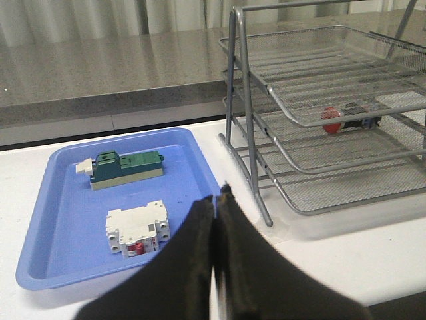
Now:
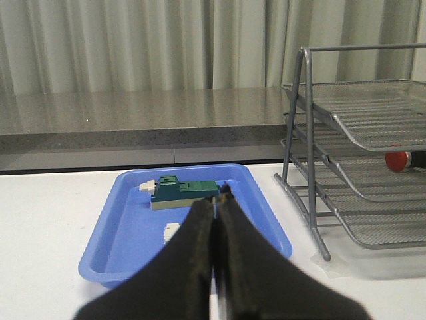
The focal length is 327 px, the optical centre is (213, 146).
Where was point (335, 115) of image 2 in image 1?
[270, 89]
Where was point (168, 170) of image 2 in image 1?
[106, 142]
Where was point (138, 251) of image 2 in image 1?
[81, 241]
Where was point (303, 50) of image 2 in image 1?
[236, 11]
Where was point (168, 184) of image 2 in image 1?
[106, 163]
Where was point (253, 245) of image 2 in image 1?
on the gripper
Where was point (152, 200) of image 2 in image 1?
[91, 181]
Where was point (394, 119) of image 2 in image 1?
[330, 78]
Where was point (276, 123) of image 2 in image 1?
[217, 79]
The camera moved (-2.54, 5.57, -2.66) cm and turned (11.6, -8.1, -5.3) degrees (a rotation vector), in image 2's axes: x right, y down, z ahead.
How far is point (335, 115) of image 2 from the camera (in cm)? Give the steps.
Match in image 1: (270, 89)
Lens distortion: small
Without the rotation = (270, 89) rotated by (-11.6, 8.1, 5.3) degrees = (320, 163)
Parallax in y = 163 − 115 = 48 px
Pixels from centre = 163 − 146 = 17 px
Depth = (focal length × move down − pixels from centre × move ahead) / parallax = (327 × 5.57 − 17 × (-2.66)) / 48 = (1821.39 − (-45.22)) / 48 = 1866.61 / 48 = 38.9 cm
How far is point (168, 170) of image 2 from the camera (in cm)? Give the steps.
Match in image 1: (106, 142)
Lens distortion: small
Without the rotation = (106, 142) rotated by (-11.6, 8.1, 5.3) degrees = (152, 200)
Parallax in y = 200 − 170 = 30 px
Pixels from centre = 200 − 146 = 54 px
Depth = (focal length × move down − pixels from centre × move ahead) / parallax = (327 × 5.57 − 54 × (-2.66)) / 30 = (1821.39 − (-143.64)) / 30 = 1965.03 / 30 = 65.5 cm
